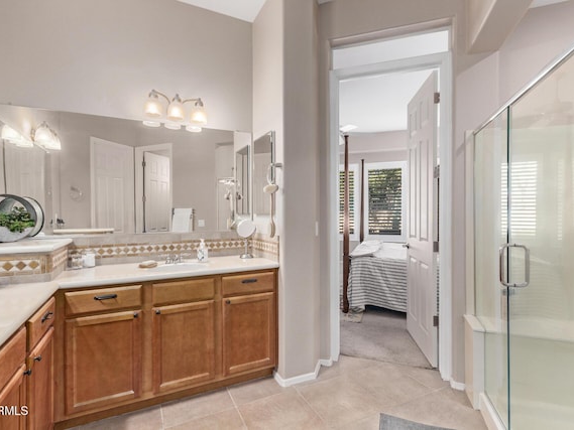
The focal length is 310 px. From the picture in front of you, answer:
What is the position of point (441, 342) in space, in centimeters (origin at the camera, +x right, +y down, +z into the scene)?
(120, 100, 243)

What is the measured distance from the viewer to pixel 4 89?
6.74 ft

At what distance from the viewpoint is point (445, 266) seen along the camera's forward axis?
7.82 feet

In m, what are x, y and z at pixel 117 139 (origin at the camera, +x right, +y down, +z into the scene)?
(-1.33, -0.59, 2.38)

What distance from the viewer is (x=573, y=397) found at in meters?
1.36

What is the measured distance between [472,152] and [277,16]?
1.77 m

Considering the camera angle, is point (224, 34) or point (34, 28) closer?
point (34, 28)

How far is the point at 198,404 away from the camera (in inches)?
80.9

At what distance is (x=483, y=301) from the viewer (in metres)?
2.12

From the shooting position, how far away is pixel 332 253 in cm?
262

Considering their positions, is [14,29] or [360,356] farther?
[360,356]

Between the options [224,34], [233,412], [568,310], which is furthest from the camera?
[224,34]

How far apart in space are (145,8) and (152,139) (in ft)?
3.41

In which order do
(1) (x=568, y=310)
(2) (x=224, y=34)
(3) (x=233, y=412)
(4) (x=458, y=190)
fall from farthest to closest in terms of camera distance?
(2) (x=224, y=34), (4) (x=458, y=190), (3) (x=233, y=412), (1) (x=568, y=310)

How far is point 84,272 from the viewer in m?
2.03

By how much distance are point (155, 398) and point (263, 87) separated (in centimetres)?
249

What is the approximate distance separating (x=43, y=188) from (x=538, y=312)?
3090 mm

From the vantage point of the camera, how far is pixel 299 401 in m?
2.11

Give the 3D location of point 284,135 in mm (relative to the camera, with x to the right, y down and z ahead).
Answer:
(-17, -594, 2301)

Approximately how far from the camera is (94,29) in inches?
90.2

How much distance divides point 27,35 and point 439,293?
3.56 m

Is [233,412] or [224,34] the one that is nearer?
[233,412]

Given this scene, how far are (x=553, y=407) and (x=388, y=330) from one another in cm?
196
